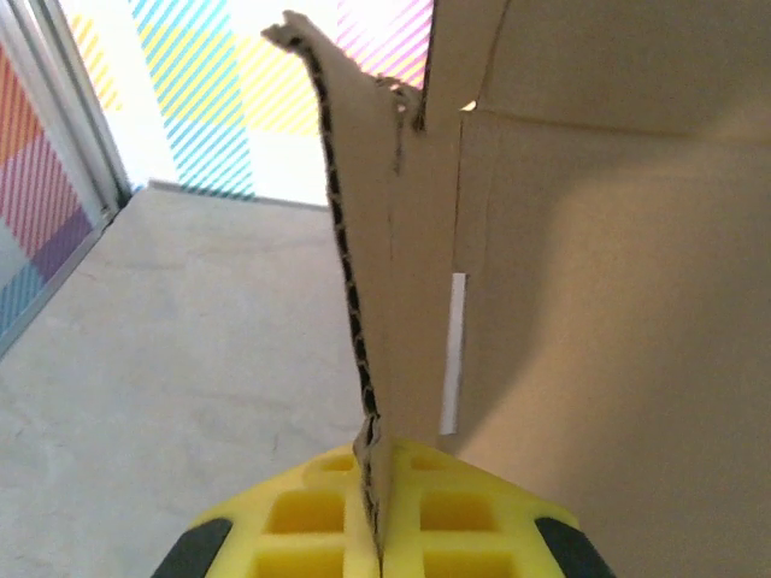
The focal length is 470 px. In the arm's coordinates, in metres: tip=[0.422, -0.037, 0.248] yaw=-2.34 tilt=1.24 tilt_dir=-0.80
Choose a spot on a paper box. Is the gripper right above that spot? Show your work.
Paper box: at (578, 265)
Where the gripper would land: below the picture
Gap right in the picture ~ 0.068 m
Gap up in the picture ~ 0.077 m
Picture right, in the arm's axes = (cos(yaw), sin(yaw)) = (cos(-2.34), sin(-2.34)) = (-0.696, -0.718)
Picture up, in the arm's axes = (-sin(yaw), cos(yaw)) = (0.718, -0.696)
Move = gap right * picture right + gap up * picture up = 0.068 * (-0.696, -0.718) + 0.077 * (0.718, -0.696) = (0.008, -0.102) m
New position = tip + move = (0.422, -0.037) + (0.008, -0.102) = (0.430, -0.139) m
Distance to move = sqrt(0.008**2 + (-0.102)**2) = 0.102 m
Lined up (within 0.02 m)? 0.102 >= 0.02, so no
